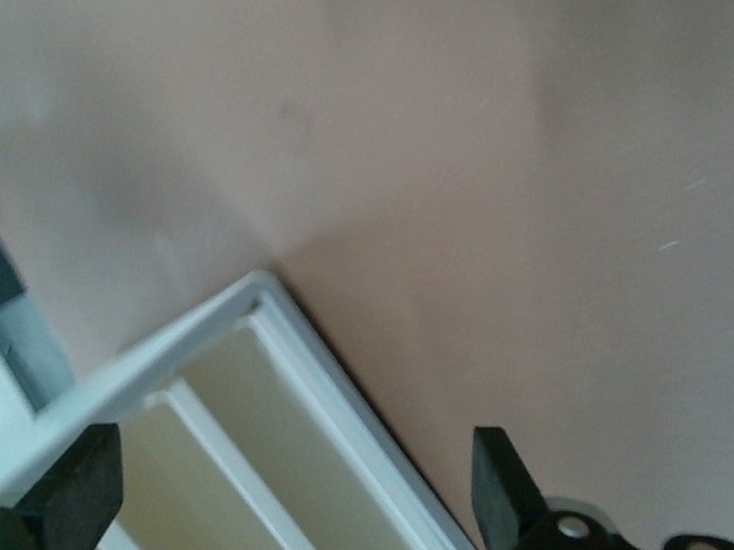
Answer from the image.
Relative to the end effector, the drawer fronts near <254, 473> falls on the left.
In the tool frame, the up-or-down offset from the tool line to the drawer fronts near <254, 473> is 8.3 centimetres down.
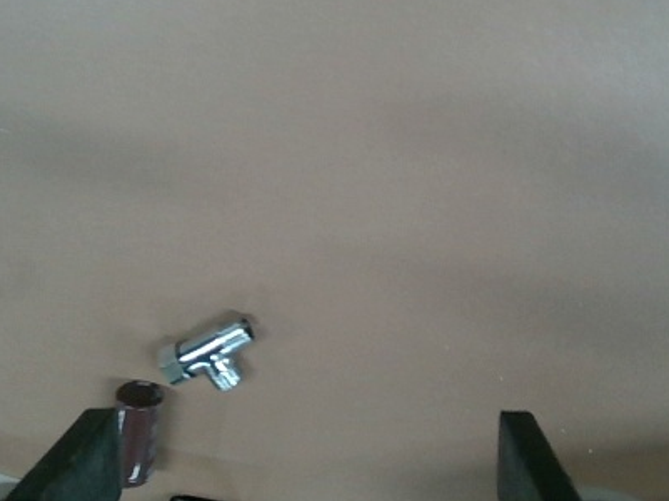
Relative to the end effector, the chrome fitting falls on the left.
